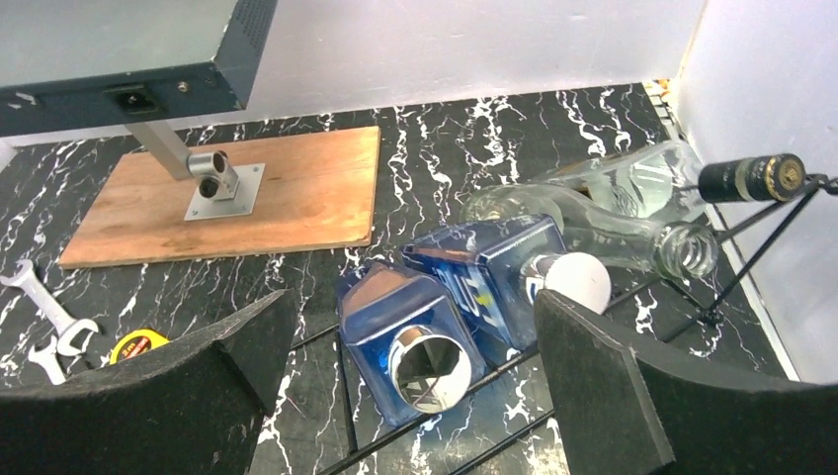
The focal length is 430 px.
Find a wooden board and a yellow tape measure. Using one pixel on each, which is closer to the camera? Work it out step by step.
Wooden board: at (312, 210), depth: about 57.8 cm
Yellow tape measure: at (140, 340), depth: about 48.2 cm
Comparison: 48.2 < 57.8
Closer to the camera: yellow tape measure
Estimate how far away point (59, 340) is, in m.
0.516
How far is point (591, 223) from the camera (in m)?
0.309
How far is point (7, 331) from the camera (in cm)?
54.0
